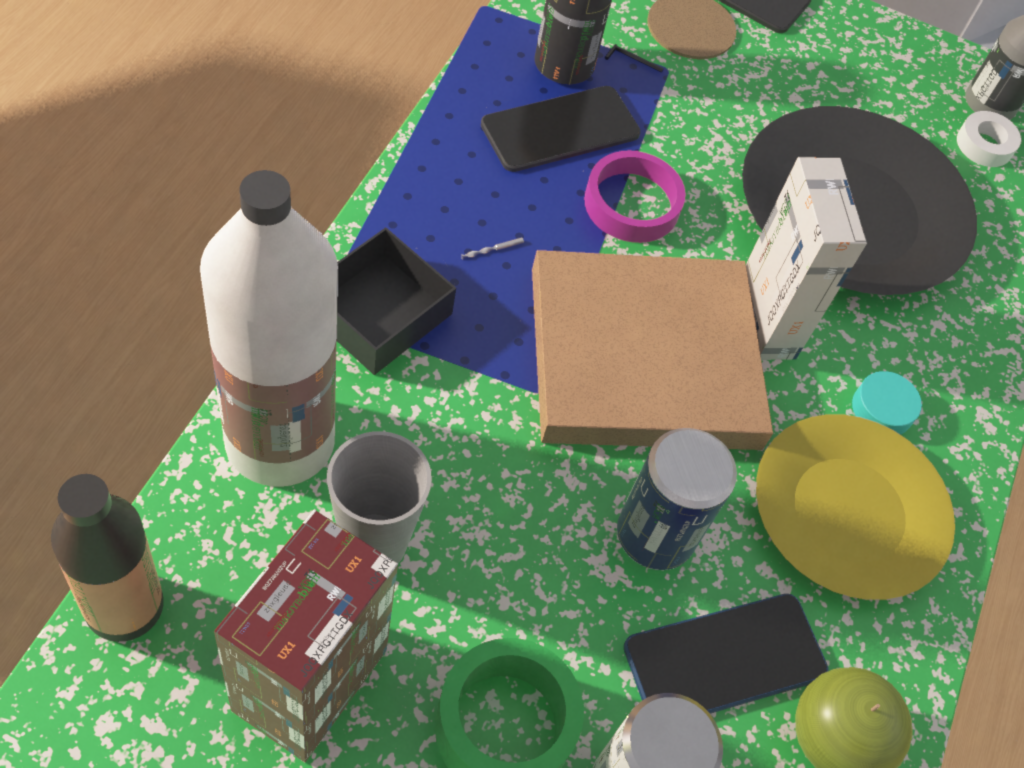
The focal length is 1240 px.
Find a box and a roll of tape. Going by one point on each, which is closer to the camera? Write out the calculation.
Box: at (803, 256), depth ≈ 100.1 cm
Roll of tape: at (984, 148), depth ≈ 125.7 cm
Comparison: 100.1 < 125.7
Closer to the camera: box
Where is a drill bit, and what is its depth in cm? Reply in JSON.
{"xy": [495, 247], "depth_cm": 112.9}
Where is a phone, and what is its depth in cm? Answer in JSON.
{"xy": [559, 128], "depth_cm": 120.9}
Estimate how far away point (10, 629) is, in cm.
168.8
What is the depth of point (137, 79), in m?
2.224
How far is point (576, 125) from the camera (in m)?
1.214
